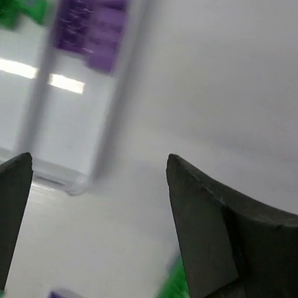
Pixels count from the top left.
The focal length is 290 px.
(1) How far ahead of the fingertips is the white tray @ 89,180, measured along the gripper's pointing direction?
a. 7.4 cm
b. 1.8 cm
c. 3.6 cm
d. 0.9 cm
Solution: a
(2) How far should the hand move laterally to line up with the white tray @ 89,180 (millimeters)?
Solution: left: 16 mm
